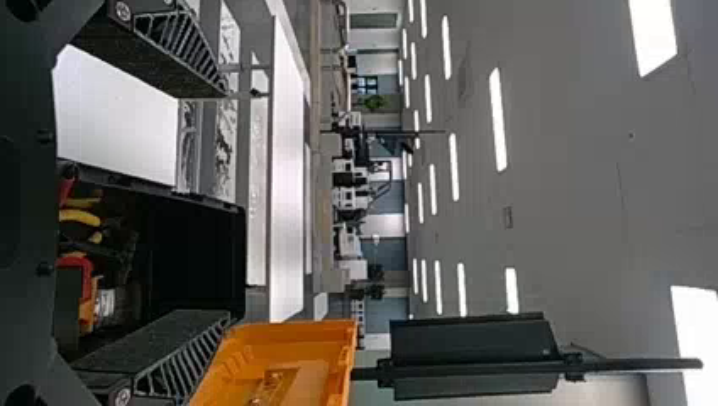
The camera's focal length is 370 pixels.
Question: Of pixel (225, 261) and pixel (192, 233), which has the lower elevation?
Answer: pixel (192, 233)

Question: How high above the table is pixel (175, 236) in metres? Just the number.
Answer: 0.036

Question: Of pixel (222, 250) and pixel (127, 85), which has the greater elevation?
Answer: pixel (222, 250)

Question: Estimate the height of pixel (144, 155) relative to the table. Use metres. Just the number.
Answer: 0.000

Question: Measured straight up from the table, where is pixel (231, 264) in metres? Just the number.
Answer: 0.117

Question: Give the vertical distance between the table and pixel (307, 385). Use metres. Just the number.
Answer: 0.252

